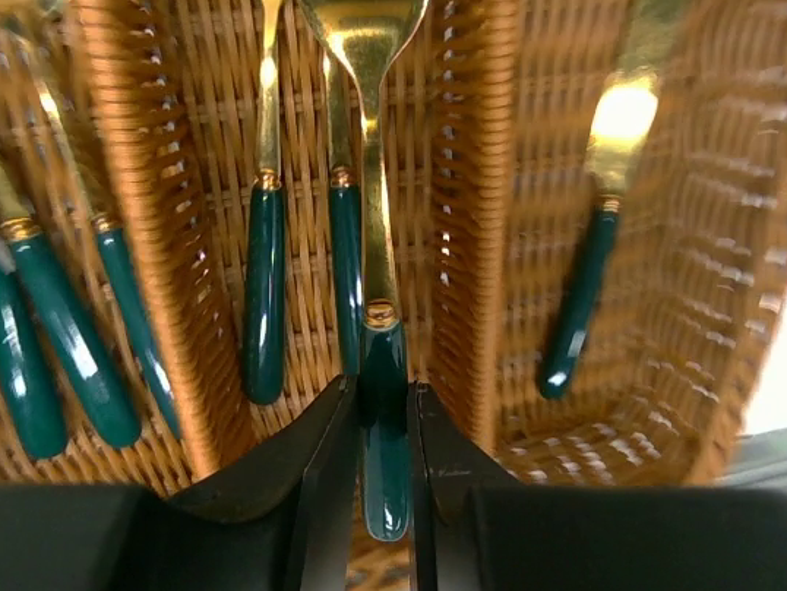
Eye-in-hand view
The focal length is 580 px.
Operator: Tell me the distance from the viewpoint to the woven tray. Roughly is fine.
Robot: 0.14 m
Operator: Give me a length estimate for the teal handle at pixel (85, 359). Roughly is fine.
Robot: 0.08 m
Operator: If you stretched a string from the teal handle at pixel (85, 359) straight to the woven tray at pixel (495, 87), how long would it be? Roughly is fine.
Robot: 0.15 m
